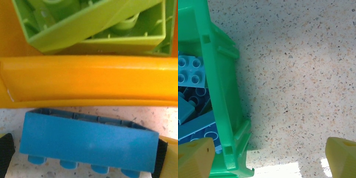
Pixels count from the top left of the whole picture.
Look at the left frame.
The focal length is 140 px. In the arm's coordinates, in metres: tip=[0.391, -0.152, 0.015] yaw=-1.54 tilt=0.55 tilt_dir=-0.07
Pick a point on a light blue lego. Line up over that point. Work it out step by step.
Light blue lego: at (87, 142)
Spot straight below the gripper: (78, 141)
Offset right in the picture ≈ 0.003 m
Offset up in the picture ≈ 0.008 m
Picture right, in the arm's axes = (cos(yaw), sin(yaw)) = (cos(-1.54), sin(-1.54)) = (0.031, -1.000)
Picture up, in the arm's axes = (-sin(yaw), cos(yaw)) = (1.000, 0.031)
Move = offset right * picture right + offset up * picture up = 0.003 * (0.031, -1.000) + 0.008 * (1.000, 0.031) = (0.008, -0.003) m
Target = tip + move = (0.391, -0.152) + (0.008, -0.003) = (0.399, -0.155) m
Distance to move = sqrt(0.008^2 + (-0.003)^2) = 0.009 m
Already lined up (within 0.02 m)? 0.009 < 0.02, so yes
